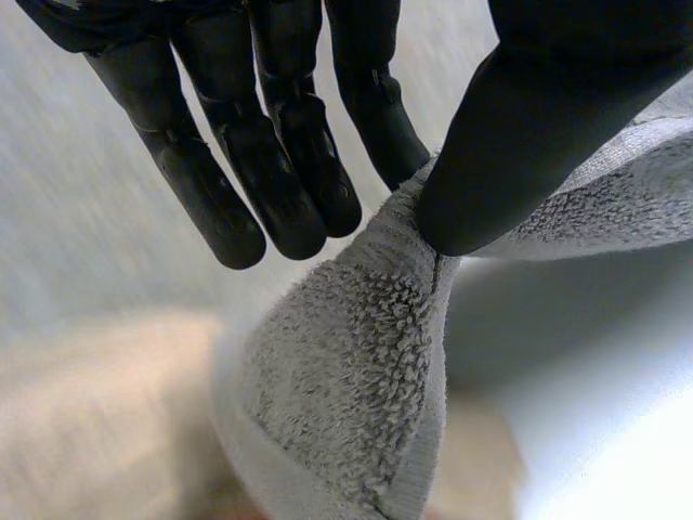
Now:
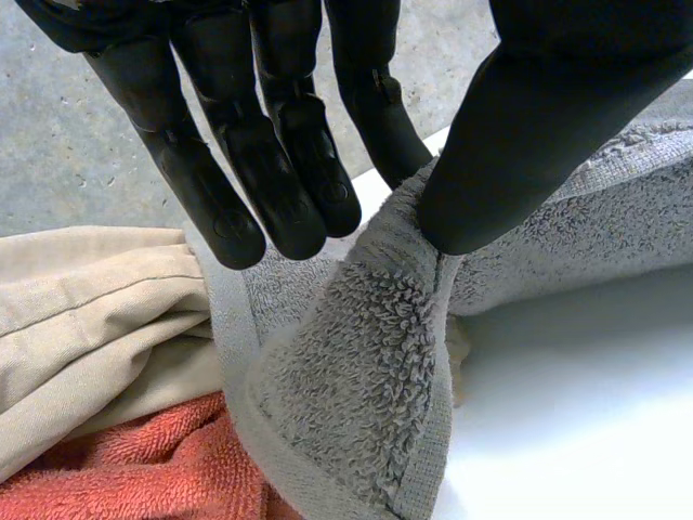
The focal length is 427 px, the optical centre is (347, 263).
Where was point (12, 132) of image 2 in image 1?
[100, 198]
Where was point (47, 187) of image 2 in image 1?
[121, 248]
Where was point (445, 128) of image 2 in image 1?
hidden
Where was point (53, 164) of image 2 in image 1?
[130, 227]
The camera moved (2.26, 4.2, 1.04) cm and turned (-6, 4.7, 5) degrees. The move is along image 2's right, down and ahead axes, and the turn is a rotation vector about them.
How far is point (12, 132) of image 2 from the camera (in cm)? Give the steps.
Match in image 1: (100, 198)
Lens distortion: small
Without the rotation = (100, 198) rotated by (6, -4.7, -5) degrees = (38, 172)
Disparity in y = 172 - 132 = 40 px
Pixels from centre = 172 - 263 = -91 px
Depth = (focal length * move down - pixels from centre * move ahead) / disparity = (427 * 4.2 - (-91) * 1.04) / 40 = (1793.4 - (-94.64)) / 40 = 1888.04 / 40 = 47.2 cm
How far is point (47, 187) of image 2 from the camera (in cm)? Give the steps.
Match in image 1: (121, 248)
Lens distortion: small
Without the rotation = (121, 248) rotated by (6, -4.7, -5) degrees = (70, 224)
Disparity in y = 224 - 187 = 37 px
Pixels from centre = 224 - 263 = -39 px
Depth = (focal length * move down - pixels from centre * move ahead) / disparity = (427 * 4.2 - (-39) * 1.04) / 37 = (1793.4 - (-40.56)) / 37 = 1833.96 / 37 = 49.6 cm
